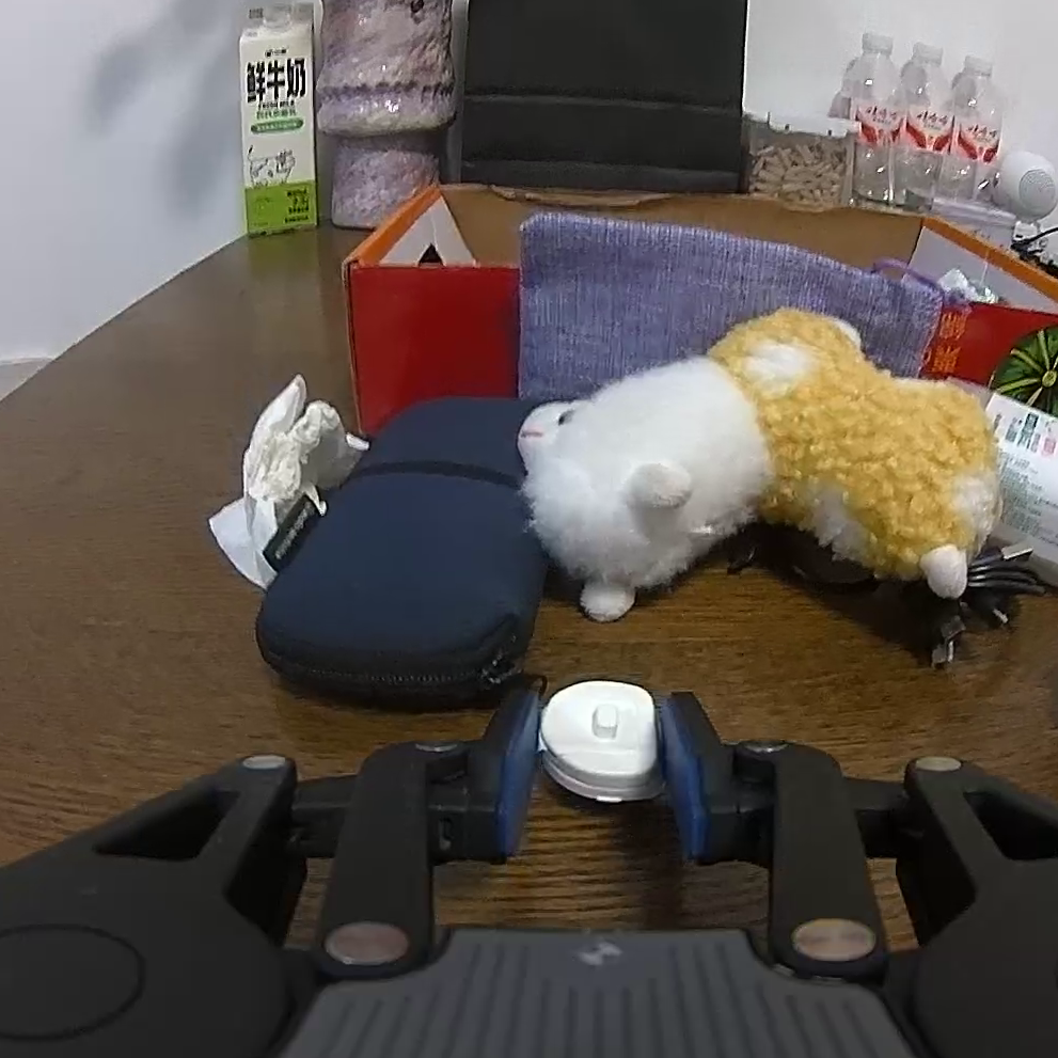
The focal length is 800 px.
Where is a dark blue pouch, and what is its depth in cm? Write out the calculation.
Position in the image: (408, 548)
Endpoints: (291, 550), (546, 555)
Size in pixels = sqrt((546 - 291)^2 + (555 - 550)^2) = 255 px
Real size: about 6.8 cm
Distance = focal length * real size / size in pixels = 800 * 6.8 / 255 = 21.3 cm
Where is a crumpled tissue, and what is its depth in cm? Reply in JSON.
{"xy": [290, 452], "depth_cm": 22.8}
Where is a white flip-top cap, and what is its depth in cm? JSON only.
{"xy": [600, 740], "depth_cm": 14.7}
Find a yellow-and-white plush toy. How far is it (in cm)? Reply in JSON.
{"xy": [769, 452], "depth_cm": 21.6}
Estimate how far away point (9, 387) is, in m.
0.86
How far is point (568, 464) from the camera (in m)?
0.20
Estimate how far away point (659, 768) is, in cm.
14.2
